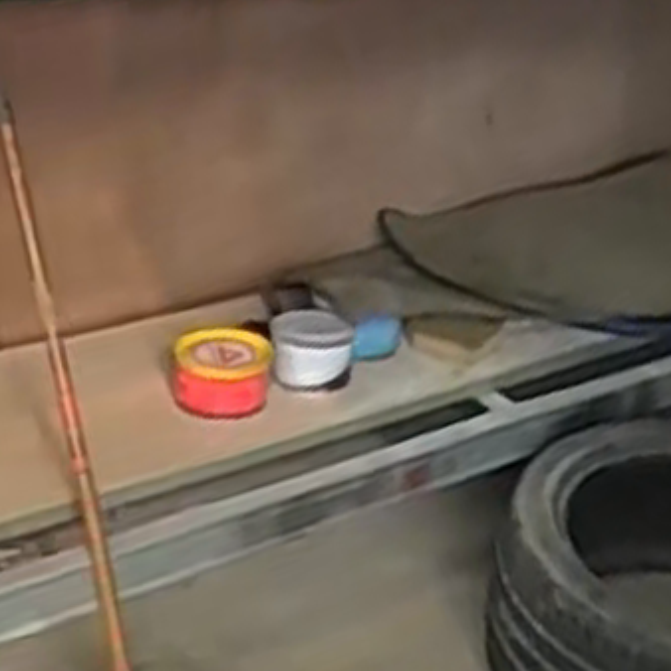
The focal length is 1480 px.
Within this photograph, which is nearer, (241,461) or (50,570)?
(50,570)

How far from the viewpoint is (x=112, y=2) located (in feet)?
5.32

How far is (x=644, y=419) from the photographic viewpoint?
2.19m

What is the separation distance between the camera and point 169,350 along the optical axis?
197.3 centimetres

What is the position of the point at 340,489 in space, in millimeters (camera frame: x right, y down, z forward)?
(7, 201, 1946)

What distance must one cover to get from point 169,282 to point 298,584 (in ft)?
1.97

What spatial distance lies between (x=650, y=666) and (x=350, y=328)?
23.80 inches

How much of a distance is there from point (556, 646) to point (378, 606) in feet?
1.29

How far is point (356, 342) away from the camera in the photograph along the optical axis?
201.2 cm

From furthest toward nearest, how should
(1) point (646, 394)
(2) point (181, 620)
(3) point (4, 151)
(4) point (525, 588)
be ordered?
(1) point (646, 394) → (2) point (181, 620) → (4) point (525, 588) → (3) point (4, 151)

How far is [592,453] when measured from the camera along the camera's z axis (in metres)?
2.08

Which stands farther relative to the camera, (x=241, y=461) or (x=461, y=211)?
(x=461, y=211)

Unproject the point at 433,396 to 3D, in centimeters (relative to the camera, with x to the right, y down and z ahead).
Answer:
(13.5, 8.3, 202.6)

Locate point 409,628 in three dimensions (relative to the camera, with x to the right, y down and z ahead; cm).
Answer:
(10.8, 42.2, 214.2)

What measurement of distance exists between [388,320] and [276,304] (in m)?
0.22

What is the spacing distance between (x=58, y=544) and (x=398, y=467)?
449 mm

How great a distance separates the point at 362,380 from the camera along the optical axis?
2.01m

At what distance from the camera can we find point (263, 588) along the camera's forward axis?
197.6cm

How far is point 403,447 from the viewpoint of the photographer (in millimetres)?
1986

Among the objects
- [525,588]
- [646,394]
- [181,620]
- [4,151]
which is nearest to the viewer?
[4,151]

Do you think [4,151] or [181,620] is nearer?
[4,151]

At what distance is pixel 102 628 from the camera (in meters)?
1.76

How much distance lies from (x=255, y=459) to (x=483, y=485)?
13.91 inches
